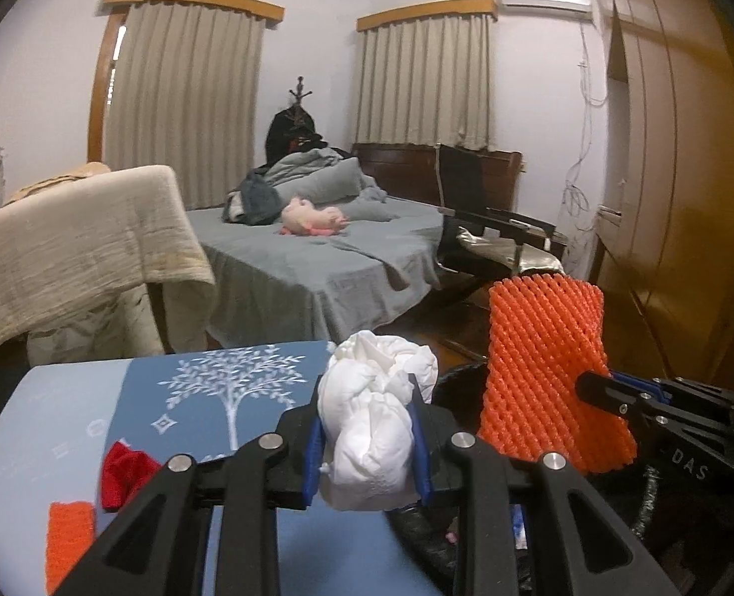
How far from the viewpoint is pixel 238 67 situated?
2044mm

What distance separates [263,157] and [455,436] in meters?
3.20

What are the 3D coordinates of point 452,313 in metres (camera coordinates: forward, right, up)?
(1.674, 0.478, -0.087)

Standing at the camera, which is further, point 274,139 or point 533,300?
point 274,139

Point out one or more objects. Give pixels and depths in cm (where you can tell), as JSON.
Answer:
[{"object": "wooden wardrobe", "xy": [680, 164]}, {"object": "beige cloth", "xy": [81, 249]}, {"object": "sleeve", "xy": [546, 364], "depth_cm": 16.6}, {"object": "blue table", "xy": [176, 404], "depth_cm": 31.5}, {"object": "crumpled white tissue wad", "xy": [373, 414], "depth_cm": 8.7}]

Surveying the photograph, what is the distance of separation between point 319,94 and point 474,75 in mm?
1725

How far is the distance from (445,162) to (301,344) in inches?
44.28

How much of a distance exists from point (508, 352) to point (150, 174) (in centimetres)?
73.5

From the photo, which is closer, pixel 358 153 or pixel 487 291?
pixel 487 291

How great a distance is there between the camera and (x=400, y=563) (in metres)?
0.18

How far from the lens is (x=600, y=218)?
1.62 metres

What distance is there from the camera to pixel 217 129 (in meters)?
2.19

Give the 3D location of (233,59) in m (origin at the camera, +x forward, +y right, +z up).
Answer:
(1.961, -1.212, 2.189)

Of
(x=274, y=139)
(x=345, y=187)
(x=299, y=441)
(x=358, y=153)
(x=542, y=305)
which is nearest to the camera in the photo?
(x=299, y=441)

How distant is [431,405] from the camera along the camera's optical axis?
3.74 inches

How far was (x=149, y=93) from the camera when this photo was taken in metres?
1.54

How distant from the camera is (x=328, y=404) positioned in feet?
0.30

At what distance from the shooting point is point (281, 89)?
2515 mm
